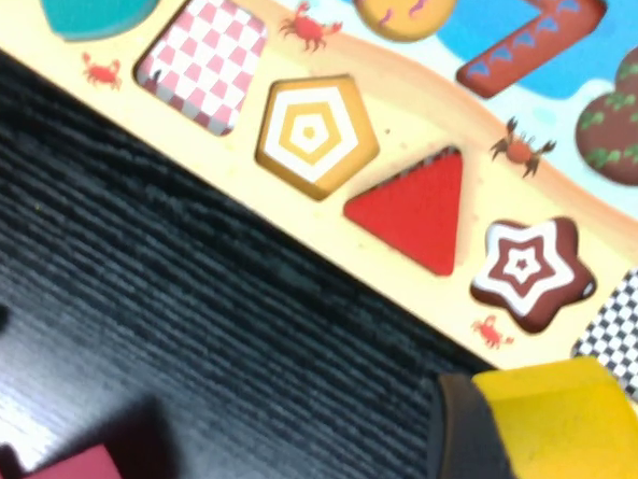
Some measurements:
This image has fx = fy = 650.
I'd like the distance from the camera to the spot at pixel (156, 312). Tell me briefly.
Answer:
It's 21.1 centimetres away.
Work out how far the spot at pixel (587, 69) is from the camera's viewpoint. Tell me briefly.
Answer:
About 18.6 centimetres from the camera.
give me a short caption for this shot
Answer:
a beach-themed shape puzzle on a dark table.
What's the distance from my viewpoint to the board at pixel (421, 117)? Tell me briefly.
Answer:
Approximately 18.9 centimetres.
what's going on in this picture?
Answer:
a colorful beach-themed shape puzzle board with little crabs printed on it lies on a dark, wood-grained surface, with a yellow and black object poking in at the bottom right.
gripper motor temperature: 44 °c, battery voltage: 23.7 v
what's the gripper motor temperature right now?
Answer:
the gripper motor is at 44 °c.
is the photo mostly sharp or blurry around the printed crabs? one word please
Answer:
sharp
